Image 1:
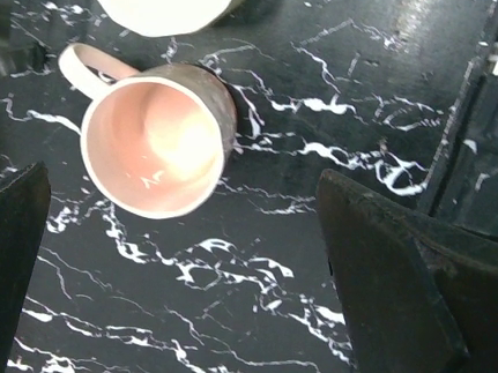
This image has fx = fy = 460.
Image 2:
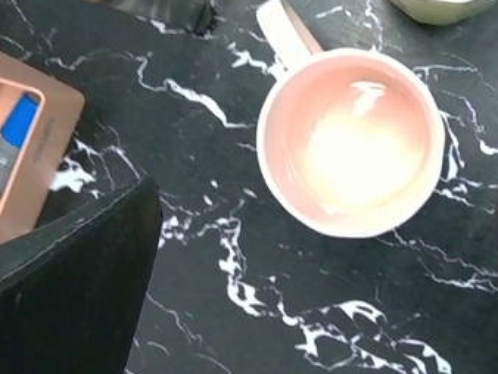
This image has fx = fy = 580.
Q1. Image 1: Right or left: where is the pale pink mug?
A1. left

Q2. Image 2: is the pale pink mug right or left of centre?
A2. right

